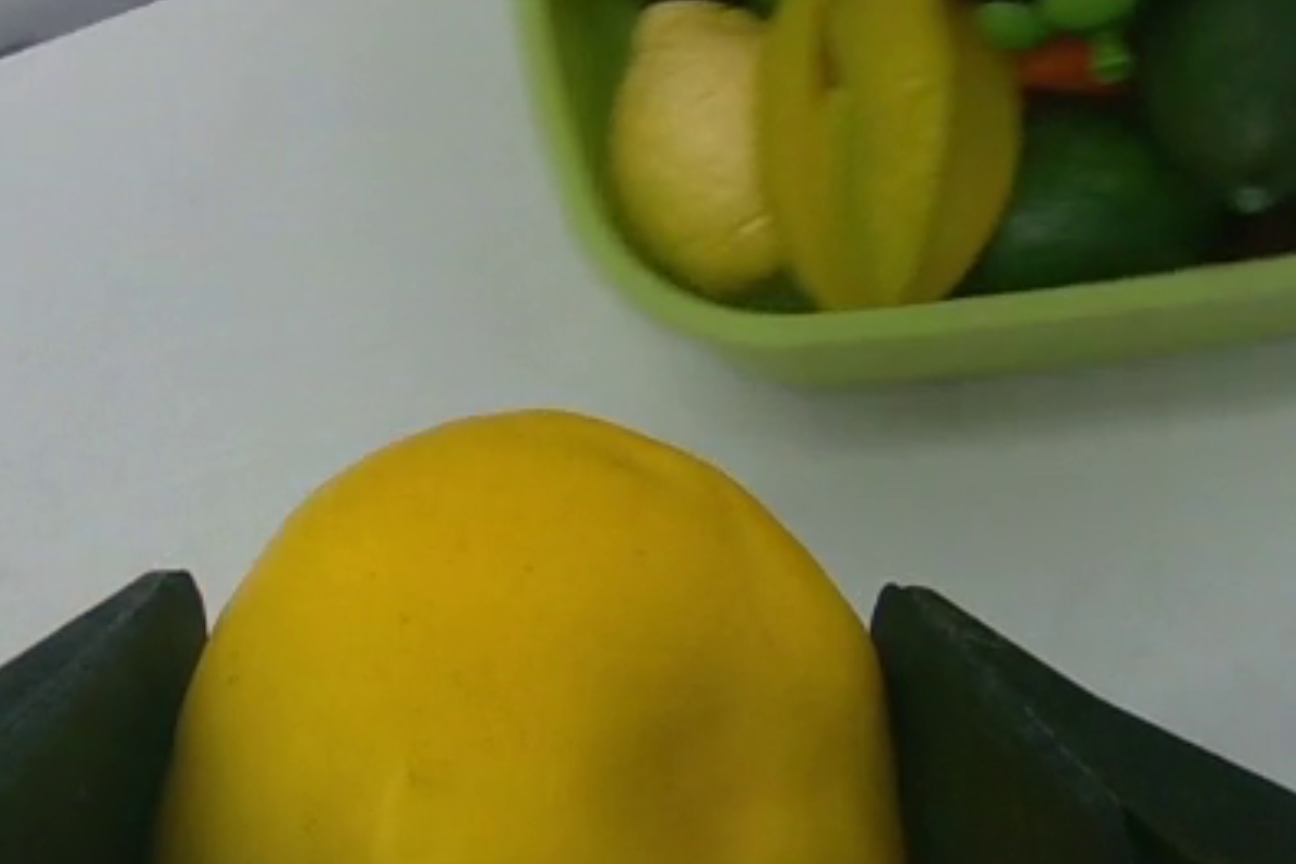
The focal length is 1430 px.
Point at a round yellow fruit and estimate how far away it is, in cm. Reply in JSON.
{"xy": [528, 816], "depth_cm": 10.4}
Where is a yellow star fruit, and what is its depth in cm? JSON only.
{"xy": [882, 132], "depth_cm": 33.6}
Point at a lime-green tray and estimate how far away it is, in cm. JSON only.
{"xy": [1150, 312], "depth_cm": 33.4}
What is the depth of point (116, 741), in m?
0.118
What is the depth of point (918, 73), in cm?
33.3
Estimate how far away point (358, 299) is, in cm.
46.0
